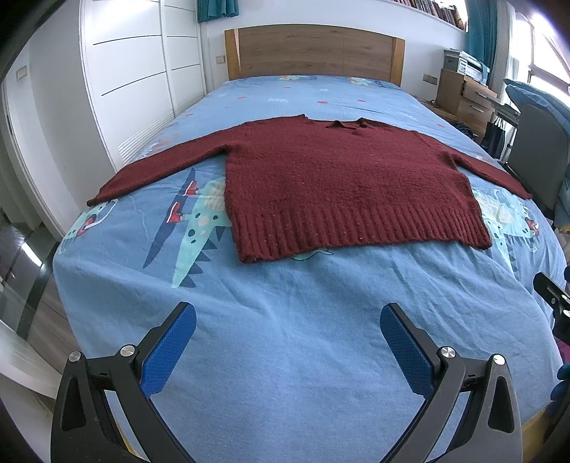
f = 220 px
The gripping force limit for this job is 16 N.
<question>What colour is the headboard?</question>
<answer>Brown</answer>
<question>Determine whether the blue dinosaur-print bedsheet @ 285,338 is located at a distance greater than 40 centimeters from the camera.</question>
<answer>no</answer>
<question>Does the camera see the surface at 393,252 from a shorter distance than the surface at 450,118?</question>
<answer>yes</answer>
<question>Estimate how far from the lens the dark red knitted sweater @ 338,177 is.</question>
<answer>29.9 centimeters</answer>
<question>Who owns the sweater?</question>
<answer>The photo can't show who owns the sweater.</answer>
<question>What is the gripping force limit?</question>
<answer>The gripping force limit is 16 N.</answer>
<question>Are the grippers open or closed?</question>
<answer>Open</answer>
